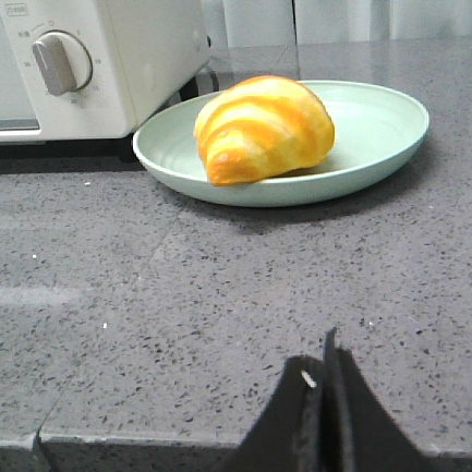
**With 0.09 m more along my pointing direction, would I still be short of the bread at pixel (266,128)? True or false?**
true

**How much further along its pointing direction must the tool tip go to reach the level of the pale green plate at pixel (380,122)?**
0.310 m more.

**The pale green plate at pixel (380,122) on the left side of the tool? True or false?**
false

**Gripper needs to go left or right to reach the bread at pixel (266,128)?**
left

